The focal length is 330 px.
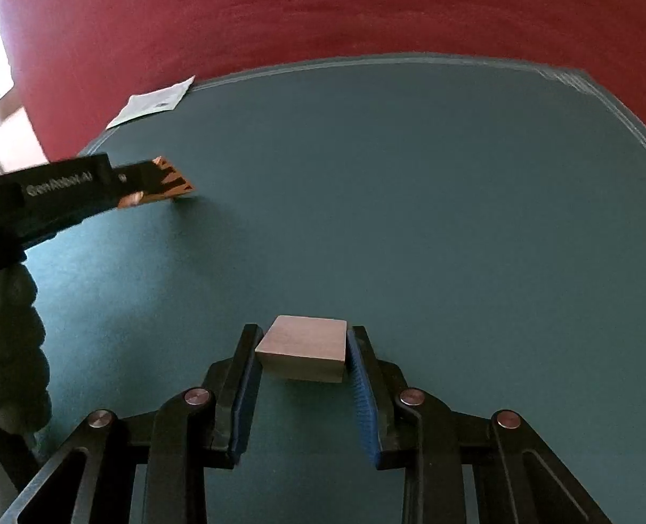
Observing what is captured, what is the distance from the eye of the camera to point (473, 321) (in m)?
0.142

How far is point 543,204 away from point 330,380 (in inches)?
7.03

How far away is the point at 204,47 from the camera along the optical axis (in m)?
0.443

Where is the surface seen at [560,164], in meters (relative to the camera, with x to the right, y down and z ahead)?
(0.191, -0.074, 0.202)

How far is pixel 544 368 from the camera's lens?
11.9 cm

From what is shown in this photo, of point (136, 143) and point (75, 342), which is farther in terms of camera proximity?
point (136, 143)

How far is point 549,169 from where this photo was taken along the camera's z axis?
0.201 meters

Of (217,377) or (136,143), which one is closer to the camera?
(217,377)

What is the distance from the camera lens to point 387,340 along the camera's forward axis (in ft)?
0.475

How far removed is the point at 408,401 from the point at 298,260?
4.69 inches

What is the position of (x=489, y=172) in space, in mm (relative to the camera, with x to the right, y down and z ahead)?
(120, -62, 207)

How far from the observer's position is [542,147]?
219 mm

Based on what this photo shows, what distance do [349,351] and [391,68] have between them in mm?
381

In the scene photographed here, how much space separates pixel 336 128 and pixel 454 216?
145 millimetres

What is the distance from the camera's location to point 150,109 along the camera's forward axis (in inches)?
16.36

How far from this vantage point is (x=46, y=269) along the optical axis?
223 millimetres

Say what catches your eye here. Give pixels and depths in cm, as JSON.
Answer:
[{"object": "pale grey-brown wooden block", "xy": [304, 350], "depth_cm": 10.6}, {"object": "mat", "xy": [461, 206], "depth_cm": 19.0}, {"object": "orange block", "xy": [172, 192], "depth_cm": 19.2}]

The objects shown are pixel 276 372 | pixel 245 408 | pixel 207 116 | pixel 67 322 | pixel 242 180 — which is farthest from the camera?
pixel 207 116
